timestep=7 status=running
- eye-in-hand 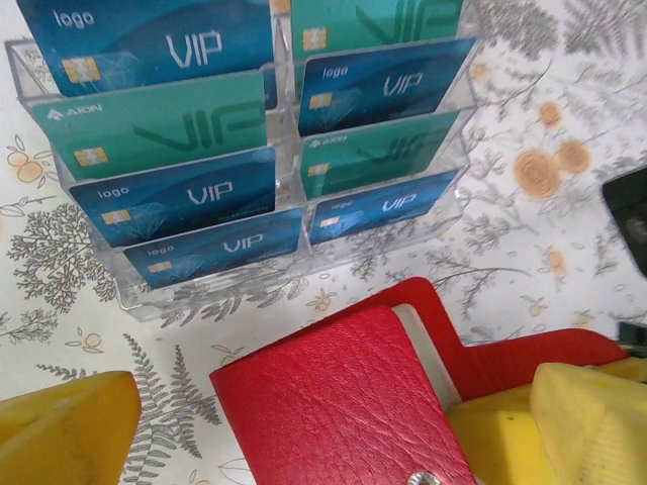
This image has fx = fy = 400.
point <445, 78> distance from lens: 203 mm
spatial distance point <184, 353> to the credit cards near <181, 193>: 95 mm
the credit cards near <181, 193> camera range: 179 mm
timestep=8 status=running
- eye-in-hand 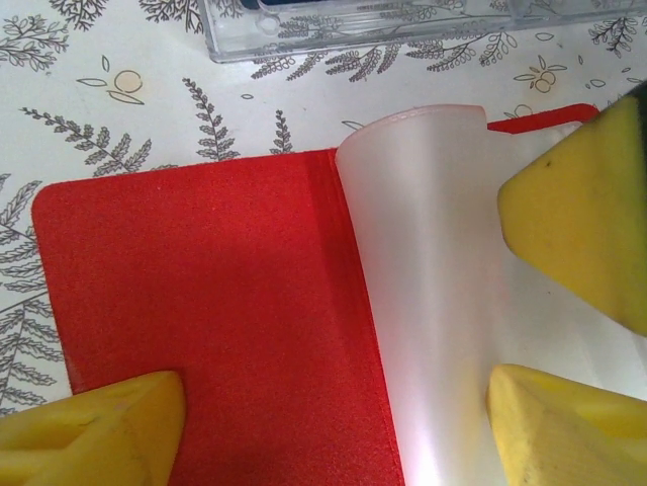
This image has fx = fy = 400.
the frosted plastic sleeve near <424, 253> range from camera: 98 mm
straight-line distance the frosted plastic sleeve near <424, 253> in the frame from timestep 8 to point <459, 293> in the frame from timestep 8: 13 mm
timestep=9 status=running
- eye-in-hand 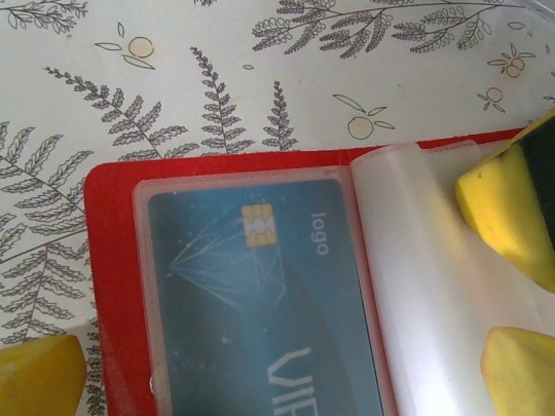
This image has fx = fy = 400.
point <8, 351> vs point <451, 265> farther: point <451, 265>
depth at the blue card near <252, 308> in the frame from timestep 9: 102 mm
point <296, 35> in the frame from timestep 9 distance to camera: 132 mm
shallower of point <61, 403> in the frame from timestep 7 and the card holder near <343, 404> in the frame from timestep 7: point <61, 403> in the frame from timestep 7
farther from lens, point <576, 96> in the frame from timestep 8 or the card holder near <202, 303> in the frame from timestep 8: point <576, 96> in the frame from timestep 8
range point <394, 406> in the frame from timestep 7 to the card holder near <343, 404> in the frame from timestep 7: 15 mm
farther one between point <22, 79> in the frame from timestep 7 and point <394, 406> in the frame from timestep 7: point <22, 79> in the frame from timestep 7
